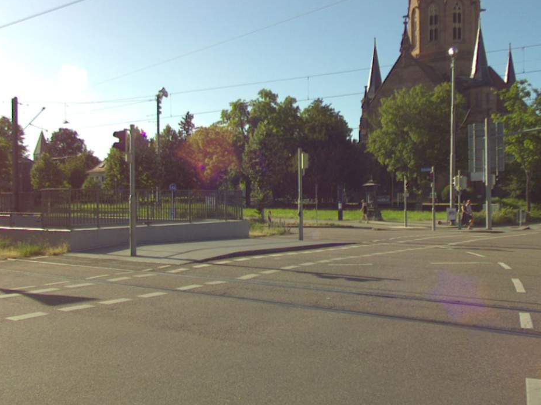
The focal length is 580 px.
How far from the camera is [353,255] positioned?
14.7m

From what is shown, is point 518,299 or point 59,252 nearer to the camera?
point 518,299

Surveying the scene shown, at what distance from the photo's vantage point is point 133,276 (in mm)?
11061

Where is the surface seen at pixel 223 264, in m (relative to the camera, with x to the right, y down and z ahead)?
(-1.04, 1.34, 12.82)

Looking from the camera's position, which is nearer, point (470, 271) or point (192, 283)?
point (192, 283)

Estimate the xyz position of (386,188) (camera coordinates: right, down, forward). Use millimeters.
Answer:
(14846, -1690, 74840)

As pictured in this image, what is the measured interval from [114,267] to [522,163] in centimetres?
5637

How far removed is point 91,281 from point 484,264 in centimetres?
798

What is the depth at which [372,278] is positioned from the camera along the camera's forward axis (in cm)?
1039

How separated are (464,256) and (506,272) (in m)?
3.33

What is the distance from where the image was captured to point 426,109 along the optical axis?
65944mm

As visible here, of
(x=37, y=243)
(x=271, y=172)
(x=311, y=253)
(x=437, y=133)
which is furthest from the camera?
(x=437, y=133)

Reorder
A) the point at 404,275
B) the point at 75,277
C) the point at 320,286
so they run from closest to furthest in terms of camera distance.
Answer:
the point at 320,286, the point at 404,275, the point at 75,277

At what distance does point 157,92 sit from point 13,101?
2640 centimetres

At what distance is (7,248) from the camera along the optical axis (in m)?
17.1

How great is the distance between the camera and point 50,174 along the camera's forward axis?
59.2 m

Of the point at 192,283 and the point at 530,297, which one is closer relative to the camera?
the point at 530,297

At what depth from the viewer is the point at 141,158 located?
5018 cm

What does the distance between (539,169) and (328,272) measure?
182 ft

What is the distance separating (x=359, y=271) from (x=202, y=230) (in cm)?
1008

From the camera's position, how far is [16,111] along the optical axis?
105 ft

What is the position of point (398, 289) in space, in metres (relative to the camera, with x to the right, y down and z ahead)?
(2.04, 1.36, 9.31)

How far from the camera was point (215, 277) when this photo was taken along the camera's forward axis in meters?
10.9
